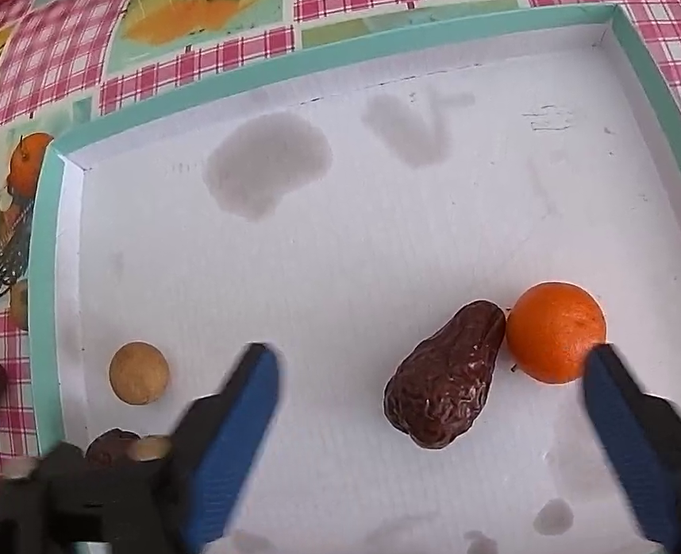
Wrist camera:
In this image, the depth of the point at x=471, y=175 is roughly 19.8 cm.
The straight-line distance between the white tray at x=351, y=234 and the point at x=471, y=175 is 5.7 cm.
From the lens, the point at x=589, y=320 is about 14.8 cm away.
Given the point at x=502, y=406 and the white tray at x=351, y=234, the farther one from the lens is the white tray at x=351, y=234.
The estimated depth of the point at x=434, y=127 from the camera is 20.7 cm.
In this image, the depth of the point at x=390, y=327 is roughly 19.1 cm.
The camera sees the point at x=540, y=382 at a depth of 17.4 cm.
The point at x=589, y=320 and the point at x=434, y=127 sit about 10.9 cm from each other.
